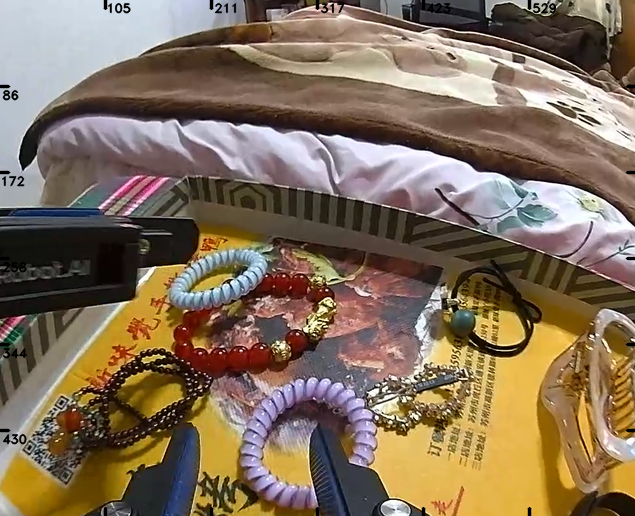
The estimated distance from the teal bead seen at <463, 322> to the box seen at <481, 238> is 0.052 meters.
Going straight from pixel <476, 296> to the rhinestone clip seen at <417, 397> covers 0.079 meters.
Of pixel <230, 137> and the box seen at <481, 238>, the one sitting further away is pixel <230, 137>.
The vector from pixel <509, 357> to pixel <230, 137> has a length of 0.431 meters.
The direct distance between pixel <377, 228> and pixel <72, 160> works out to 0.561 meters.
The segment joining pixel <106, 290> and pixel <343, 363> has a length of 0.116 meters.
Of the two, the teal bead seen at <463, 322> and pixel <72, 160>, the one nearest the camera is the teal bead seen at <463, 322>.
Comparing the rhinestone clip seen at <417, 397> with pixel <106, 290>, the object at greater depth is the rhinestone clip seen at <417, 397>.
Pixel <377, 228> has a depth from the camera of 0.229 meters.
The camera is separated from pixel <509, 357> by 0.180 meters.
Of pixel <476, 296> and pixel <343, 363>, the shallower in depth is pixel <343, 363>.
